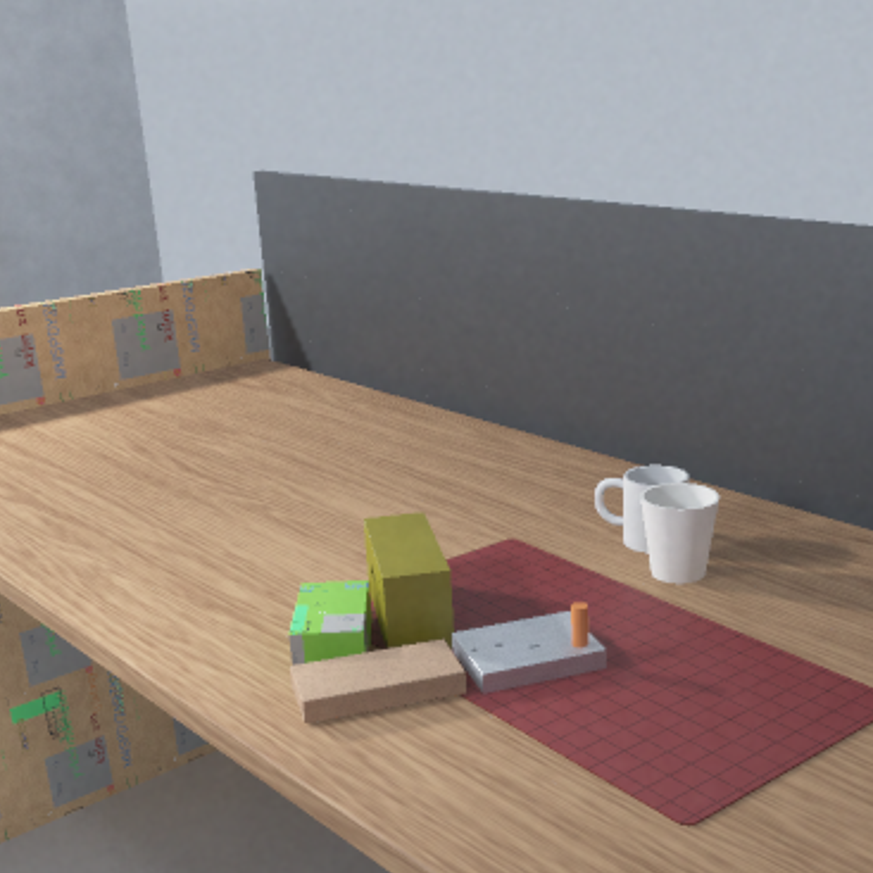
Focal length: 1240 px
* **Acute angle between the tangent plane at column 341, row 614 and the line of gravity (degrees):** 90
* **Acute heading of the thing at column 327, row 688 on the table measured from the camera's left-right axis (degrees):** 15
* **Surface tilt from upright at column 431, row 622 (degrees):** 0
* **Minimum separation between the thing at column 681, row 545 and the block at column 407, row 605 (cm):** 21.5
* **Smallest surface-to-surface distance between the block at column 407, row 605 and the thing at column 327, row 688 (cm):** 2.0
